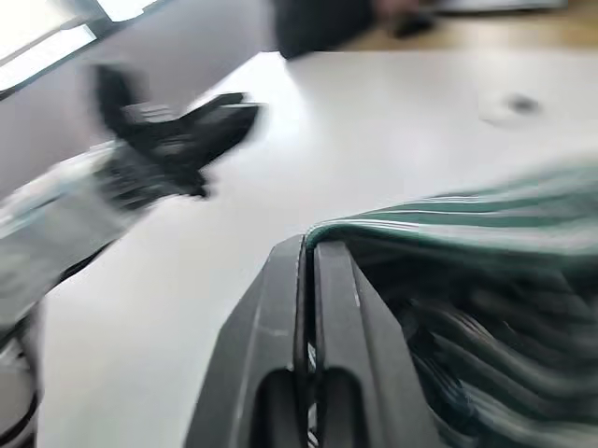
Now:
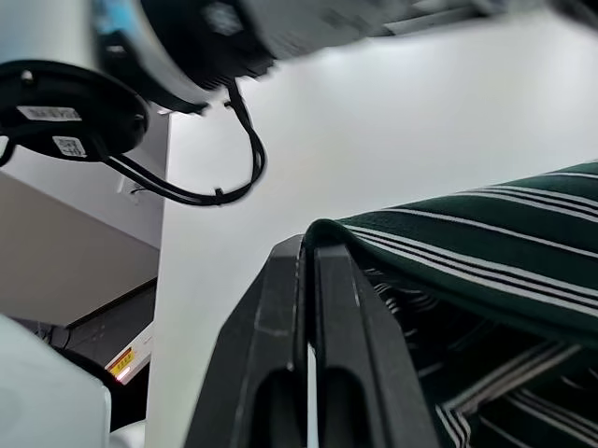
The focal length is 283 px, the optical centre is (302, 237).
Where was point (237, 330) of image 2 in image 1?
on the gripper
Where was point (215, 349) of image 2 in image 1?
on the gripper
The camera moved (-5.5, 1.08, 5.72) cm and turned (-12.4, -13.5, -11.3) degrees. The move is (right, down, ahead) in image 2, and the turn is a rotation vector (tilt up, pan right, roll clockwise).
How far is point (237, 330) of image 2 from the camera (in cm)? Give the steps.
In image 1: it moves with the camera, so can't triangulate
Depth: about 5.9 cm
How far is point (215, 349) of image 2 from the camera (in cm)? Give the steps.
In image 1: it moves with the camera, so can't triangulate
Depth: about 5.8 cm
